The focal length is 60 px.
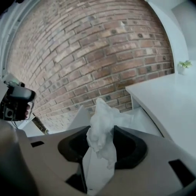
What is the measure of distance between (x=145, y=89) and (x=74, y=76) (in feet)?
1.388

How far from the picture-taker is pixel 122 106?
44.0cm

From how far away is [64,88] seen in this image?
1.443ft

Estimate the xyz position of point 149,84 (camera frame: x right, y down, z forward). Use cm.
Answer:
(22.0, -5.7, 18.9)

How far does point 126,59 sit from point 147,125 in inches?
15.24

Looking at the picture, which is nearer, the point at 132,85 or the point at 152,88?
the point at 152,88

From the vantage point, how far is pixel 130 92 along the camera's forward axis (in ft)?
0.702

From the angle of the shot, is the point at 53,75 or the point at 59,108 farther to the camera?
the point at 59,108

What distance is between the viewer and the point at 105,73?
353 mm

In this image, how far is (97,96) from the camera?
1.417 feet

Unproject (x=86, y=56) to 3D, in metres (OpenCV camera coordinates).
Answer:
(-0.078, -0.265, 0.321)

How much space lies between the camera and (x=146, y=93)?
0.151 metres

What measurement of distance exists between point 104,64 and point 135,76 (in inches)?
8.70

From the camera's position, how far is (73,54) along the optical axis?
0.320 m

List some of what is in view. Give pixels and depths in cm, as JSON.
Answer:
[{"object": "drawer", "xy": [144, 122], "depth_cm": 21.4}]

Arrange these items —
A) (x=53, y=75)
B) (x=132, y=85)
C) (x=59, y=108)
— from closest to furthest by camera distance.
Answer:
(x=132, y=85), (x=53, y=75), (x=59, y=108)

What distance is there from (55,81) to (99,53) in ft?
1.309

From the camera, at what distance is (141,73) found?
0.317 metres
